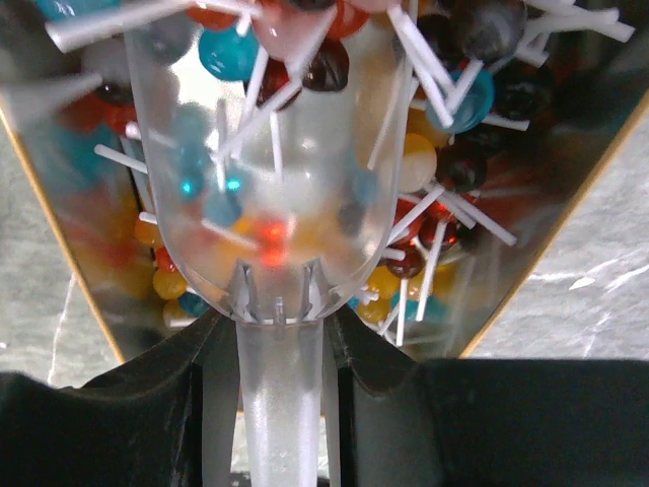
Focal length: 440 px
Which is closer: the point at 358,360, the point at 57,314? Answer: the point at 358,360
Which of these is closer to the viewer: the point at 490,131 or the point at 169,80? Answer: the point at 169,80
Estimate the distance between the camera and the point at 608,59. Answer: 96 mm
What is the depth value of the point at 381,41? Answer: 93 mm
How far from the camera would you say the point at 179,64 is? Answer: 89 mm
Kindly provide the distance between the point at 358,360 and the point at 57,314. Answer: 193 mm
